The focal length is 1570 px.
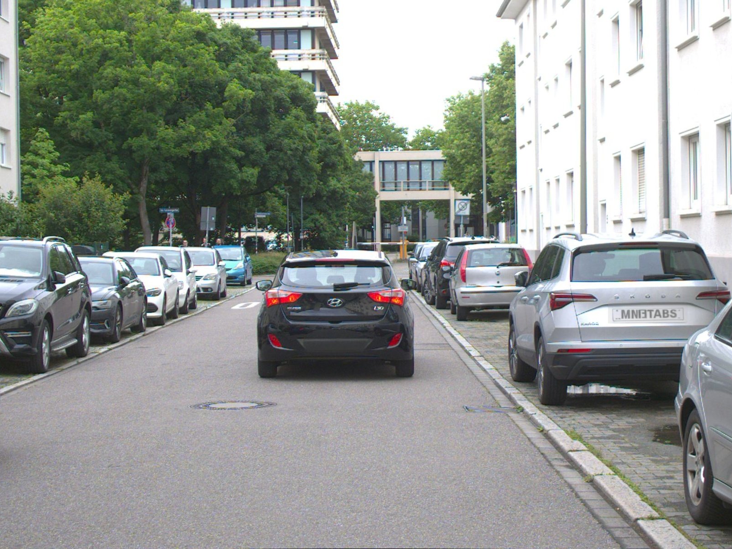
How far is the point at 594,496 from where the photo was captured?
31.5 feet

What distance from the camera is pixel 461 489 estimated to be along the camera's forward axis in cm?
982

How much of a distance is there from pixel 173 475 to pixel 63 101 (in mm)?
70344

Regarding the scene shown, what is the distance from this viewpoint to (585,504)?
9.31 meters

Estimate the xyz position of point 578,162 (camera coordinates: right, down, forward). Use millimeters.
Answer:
(6052, -3168, 44638)

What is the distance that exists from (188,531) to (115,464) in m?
2.73

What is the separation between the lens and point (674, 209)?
30.4m

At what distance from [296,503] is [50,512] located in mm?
1438

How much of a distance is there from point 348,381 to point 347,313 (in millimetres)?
894

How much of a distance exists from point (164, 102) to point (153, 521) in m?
68.4

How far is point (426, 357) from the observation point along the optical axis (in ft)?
67.0

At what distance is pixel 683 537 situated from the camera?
8.14 m

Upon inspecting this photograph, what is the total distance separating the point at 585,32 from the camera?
141 ft

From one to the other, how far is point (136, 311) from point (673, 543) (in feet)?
64.3

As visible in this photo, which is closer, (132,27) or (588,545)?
(588,545)

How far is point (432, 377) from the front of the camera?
17.8 metres

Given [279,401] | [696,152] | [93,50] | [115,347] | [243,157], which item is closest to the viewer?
[279,401]

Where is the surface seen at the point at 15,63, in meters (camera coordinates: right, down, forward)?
(-13.36, -7.99, 59.66)

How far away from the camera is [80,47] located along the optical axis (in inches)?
2897

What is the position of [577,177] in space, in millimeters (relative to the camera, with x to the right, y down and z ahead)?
(6050, -2746, 44810)

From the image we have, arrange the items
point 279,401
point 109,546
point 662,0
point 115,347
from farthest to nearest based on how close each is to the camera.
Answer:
point 662,0 > point 115,347 > point 279,401 > point 109,546

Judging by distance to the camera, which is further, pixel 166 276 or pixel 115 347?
pixel 166 276

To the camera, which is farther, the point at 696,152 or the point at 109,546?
the point at 696,152
